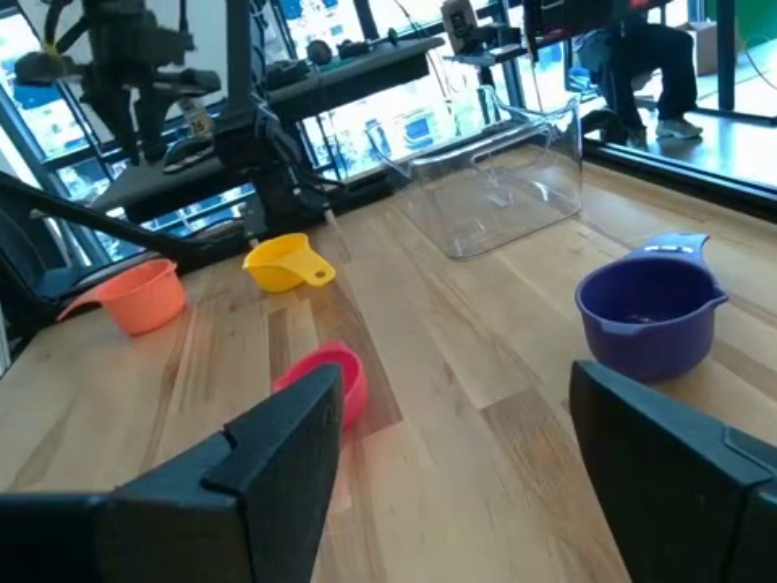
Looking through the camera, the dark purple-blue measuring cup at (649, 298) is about 334 mm away.
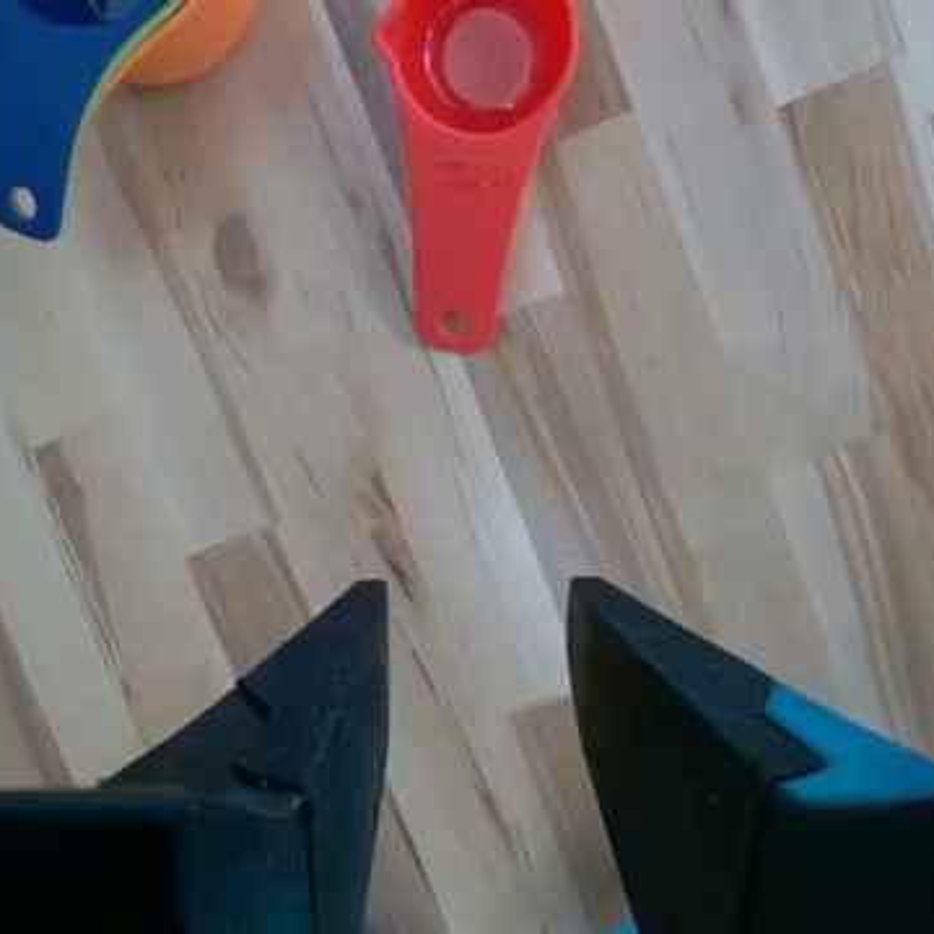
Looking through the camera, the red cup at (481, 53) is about 291 mm away.
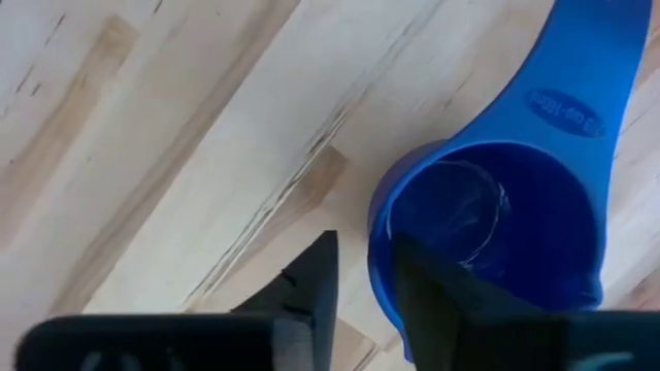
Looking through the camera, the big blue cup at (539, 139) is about 98 mm away.
